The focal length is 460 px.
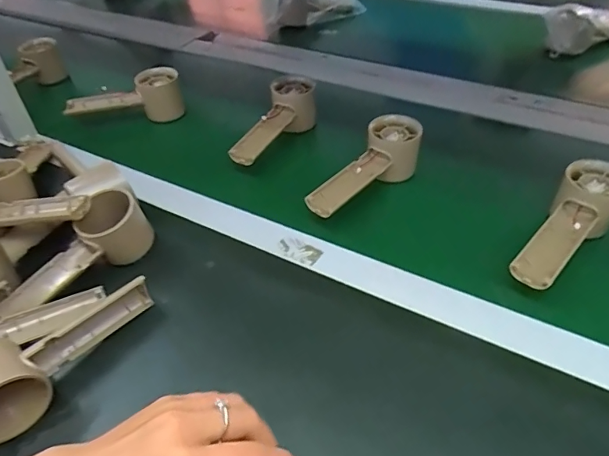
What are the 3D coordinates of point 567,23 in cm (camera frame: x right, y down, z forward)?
(39.9, -31.0, 71.7)

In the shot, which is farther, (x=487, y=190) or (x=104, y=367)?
(x=487, y=190)

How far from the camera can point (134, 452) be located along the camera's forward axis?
24.6 centimetres

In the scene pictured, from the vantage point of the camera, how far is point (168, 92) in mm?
636

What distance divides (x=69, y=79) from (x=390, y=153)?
1.896ft

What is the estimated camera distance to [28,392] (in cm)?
33.6

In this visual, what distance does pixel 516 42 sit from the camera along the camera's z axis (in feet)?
3.105

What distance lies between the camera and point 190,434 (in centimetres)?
24.8

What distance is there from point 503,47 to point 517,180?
481 mm

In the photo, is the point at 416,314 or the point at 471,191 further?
the point at 471,191

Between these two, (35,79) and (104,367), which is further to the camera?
(35,79)

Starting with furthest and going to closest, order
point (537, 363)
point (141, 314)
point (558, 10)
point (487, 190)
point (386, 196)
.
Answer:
point (558, 10) > point (487, 190) > point (386, 196) > point (141, 314) > point (537, 363)

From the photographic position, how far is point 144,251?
0.448 m

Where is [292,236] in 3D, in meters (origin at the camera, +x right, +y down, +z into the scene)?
(-0.012, 0.008, 0.470)

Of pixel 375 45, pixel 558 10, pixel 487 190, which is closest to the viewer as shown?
pixel 487 190

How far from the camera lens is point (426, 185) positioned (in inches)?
21.14

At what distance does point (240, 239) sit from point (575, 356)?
0.312 meters

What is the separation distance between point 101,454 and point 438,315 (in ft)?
0.884

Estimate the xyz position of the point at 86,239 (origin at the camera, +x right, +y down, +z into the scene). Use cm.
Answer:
(-19.1, 1.0, 40.5)

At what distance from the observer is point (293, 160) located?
63.6 centimetres

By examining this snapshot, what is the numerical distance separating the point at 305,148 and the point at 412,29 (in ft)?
1.647

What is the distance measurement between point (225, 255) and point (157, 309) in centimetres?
8.2

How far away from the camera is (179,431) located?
247mm
